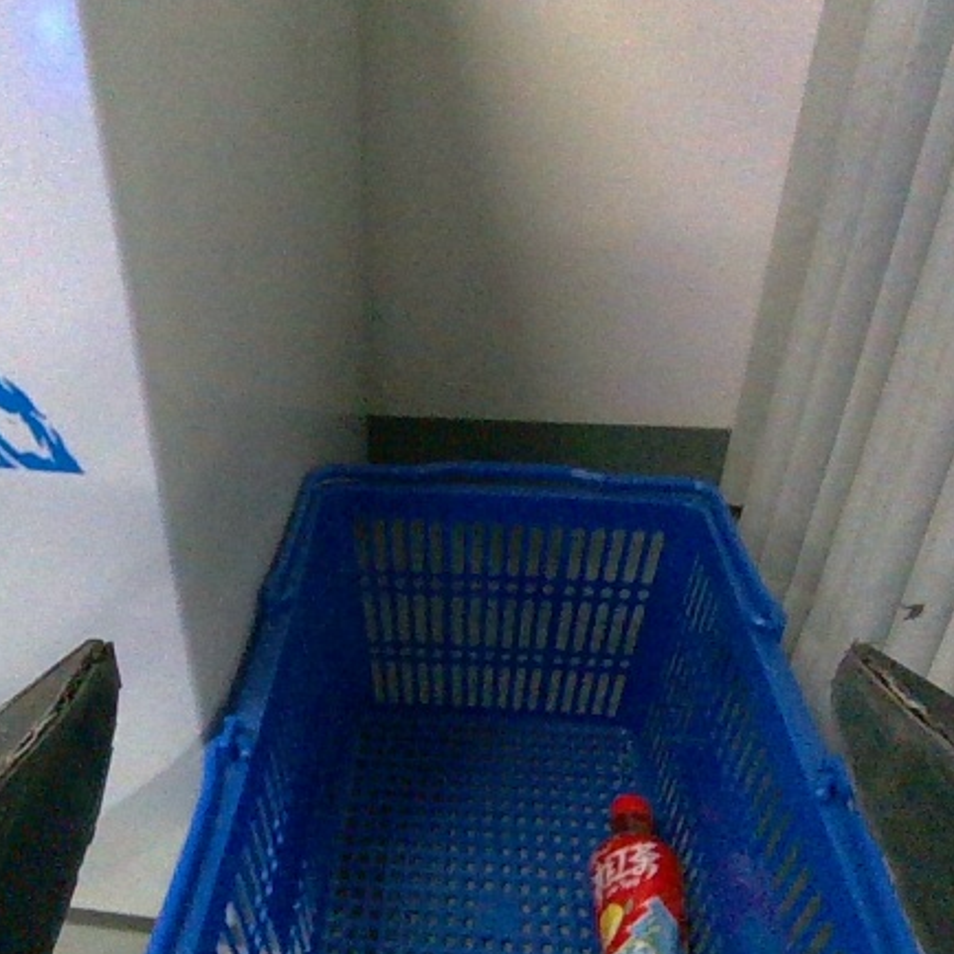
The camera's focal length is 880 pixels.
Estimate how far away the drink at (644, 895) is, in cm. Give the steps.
Physical span ≈ 6.3 cm
Endpoints: (593, 898), (681, 893)
Span in pixels = √((681 - 593)² + (898 - 893)²) = 88 px
Distance = focal length × physical span / span in pixels = 880 × 6.3 / 88 = 63.0 cm
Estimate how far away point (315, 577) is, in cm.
60.9
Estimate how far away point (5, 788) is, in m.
0.076
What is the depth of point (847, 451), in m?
0.758
